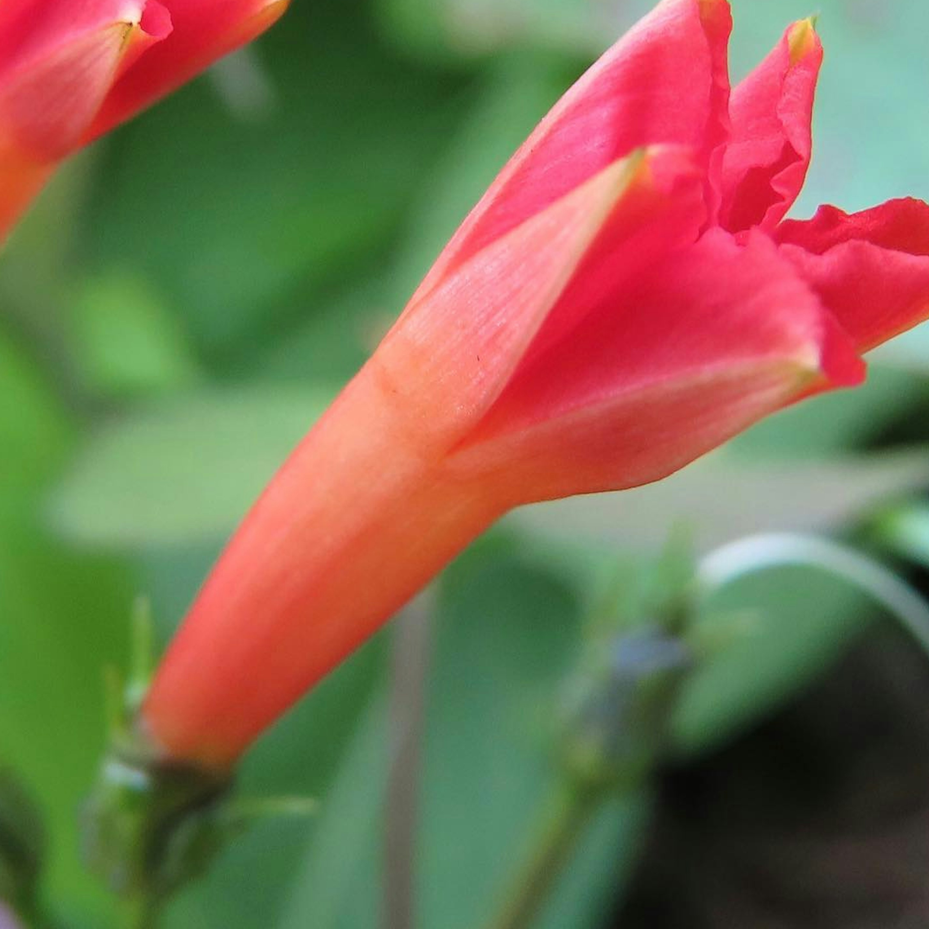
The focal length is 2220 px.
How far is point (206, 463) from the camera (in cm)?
15.0
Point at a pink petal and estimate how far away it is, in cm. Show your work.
Position in the image: (662, 372)
Opposite edges: (468, 465), (815, 297)
Span in the image = √((815 - 468)² + (465 - 297)²) = 386 px
Physical span ≈ 1.4 cm
Depth = focal length · physical span / span in the image = 2220 · 1.4 / 386 = 8.1 cm
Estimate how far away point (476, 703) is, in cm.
17.8
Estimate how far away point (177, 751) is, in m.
0.10
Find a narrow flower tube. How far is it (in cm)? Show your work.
Position in the image: (565, 357)
Opposite edges: (142, 718), (820, 58)
Span in the image = √((820 - 142)² + (718 - 58)²) = 946 px
Physical span ≈ 3.6 cm
Depth = focal length · physical span / span in the image = 2220 · 3.6 / 946 = 8.4 cm
